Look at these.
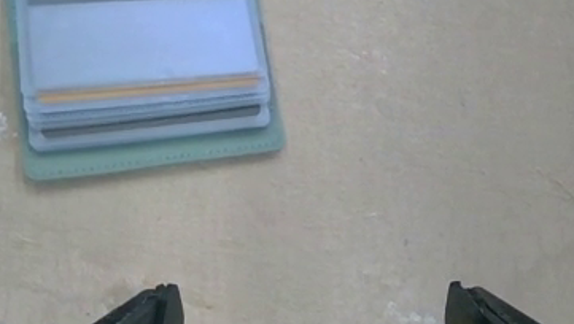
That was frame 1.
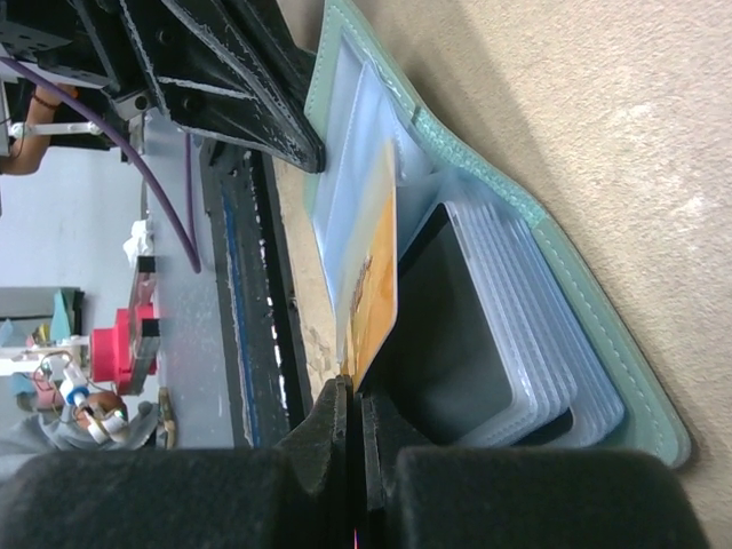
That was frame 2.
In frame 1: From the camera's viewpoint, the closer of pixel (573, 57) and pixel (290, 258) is pixel (290, 258).
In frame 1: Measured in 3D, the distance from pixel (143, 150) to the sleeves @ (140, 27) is 0.05 m.
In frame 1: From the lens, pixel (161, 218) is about 0.29 m away.
